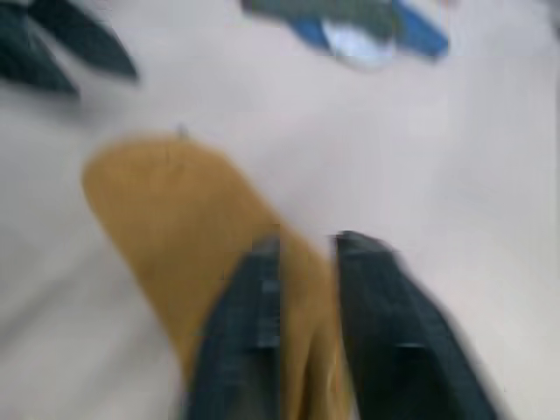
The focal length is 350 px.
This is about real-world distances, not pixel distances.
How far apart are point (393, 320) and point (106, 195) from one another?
162mm

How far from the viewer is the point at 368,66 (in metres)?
0.30

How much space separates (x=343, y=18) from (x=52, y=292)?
1.011 feet

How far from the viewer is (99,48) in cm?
20.4

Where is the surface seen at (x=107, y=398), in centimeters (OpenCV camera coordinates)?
(-6.6, 7.3, 13.4)

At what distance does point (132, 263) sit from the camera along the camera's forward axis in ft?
0.53

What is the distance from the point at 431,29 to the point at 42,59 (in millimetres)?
348

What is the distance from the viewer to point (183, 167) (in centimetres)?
19.6

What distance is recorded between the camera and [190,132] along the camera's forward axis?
0.22 metres

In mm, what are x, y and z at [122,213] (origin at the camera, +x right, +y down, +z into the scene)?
(-77, 2, 174)

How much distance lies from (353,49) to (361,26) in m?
0.03

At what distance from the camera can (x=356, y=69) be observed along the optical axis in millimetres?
298

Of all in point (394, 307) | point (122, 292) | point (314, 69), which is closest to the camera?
point (394, 307)

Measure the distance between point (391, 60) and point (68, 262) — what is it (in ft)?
1.00

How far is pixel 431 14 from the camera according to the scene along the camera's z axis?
0.40 metres

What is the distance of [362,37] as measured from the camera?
31.4 centimetres

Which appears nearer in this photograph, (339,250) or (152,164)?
(339,250)

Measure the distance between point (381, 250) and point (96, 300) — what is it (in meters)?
0.13

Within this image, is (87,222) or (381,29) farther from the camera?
(381,29)

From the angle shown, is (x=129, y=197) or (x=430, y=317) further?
(x=129, y=197)

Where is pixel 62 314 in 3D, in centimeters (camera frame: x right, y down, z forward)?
(-9.2, 4.5, 14.8)

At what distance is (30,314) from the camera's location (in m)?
0.14

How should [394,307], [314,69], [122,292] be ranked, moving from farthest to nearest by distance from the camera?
[314,69], [122,292], [394,307]
